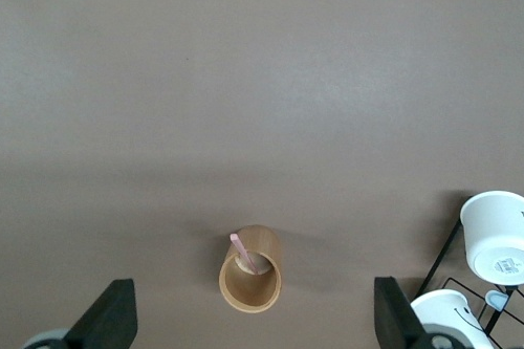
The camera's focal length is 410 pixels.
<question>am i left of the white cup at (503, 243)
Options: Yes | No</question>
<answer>Yes</answer>
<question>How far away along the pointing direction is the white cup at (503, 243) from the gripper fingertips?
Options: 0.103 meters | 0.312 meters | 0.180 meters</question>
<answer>0.312 meters</answer>
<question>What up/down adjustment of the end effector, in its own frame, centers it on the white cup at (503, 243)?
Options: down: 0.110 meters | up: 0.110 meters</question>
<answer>down: 0.110 meters</answer>
